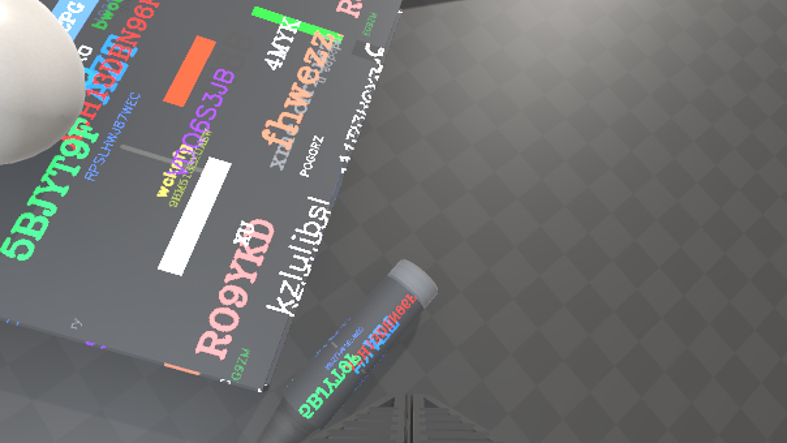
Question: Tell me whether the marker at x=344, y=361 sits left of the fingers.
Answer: Yes

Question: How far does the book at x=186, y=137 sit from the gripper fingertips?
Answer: About 125 millimeters

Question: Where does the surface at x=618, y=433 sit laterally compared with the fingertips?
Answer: Right: 78 millimeters

